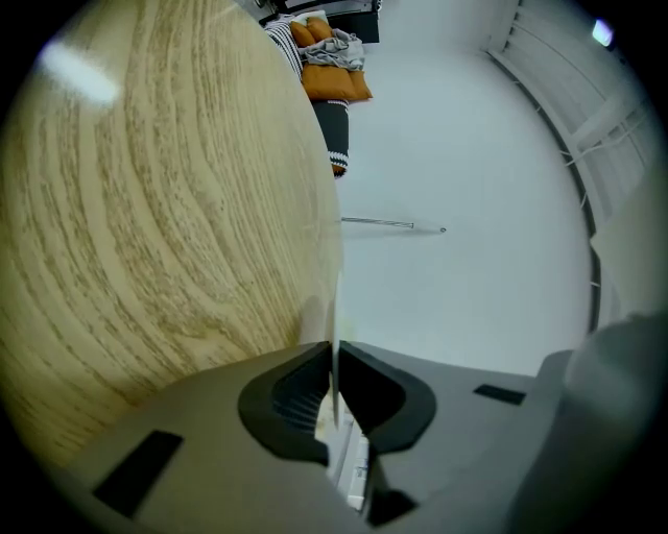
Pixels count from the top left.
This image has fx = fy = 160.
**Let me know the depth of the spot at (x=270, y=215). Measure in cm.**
Somewhere near 10.2 centimetres.

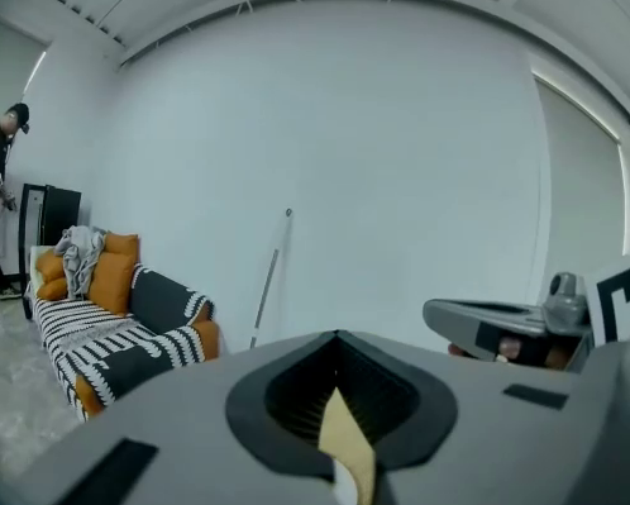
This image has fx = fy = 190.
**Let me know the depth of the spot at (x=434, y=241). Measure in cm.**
Somewhere near 65.3 centimetres.

